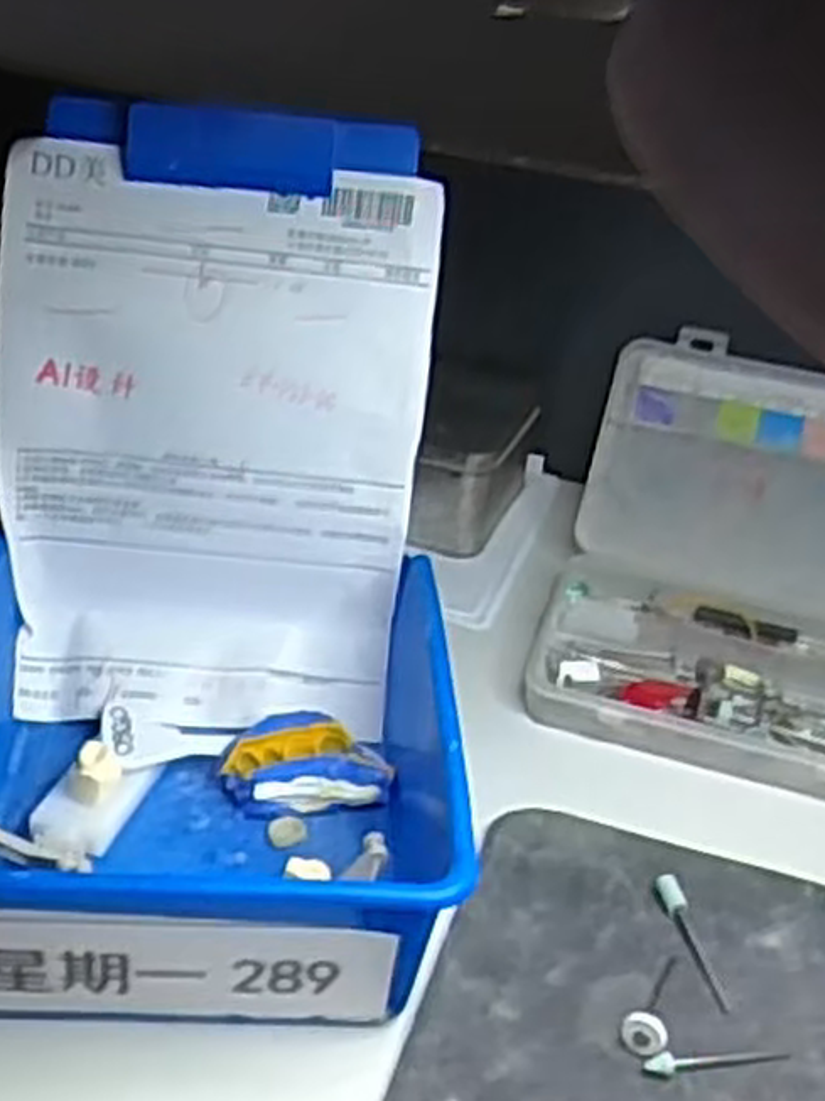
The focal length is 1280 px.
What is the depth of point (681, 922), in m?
0.392
